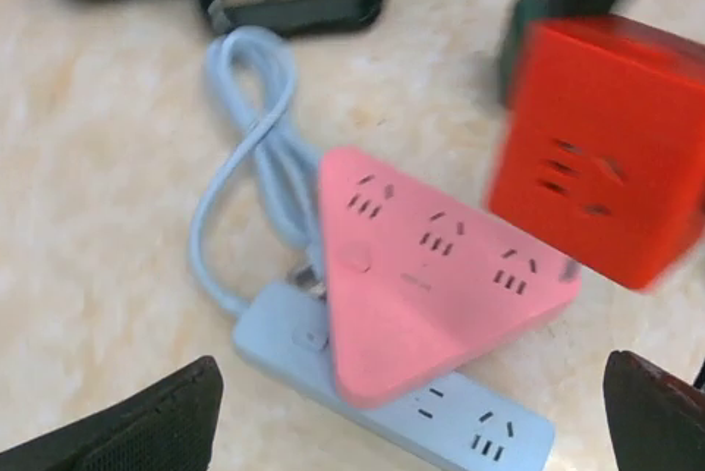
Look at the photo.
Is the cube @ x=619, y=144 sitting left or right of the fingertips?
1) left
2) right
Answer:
2)
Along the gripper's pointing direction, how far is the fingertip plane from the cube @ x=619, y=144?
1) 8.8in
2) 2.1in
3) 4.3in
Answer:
2)
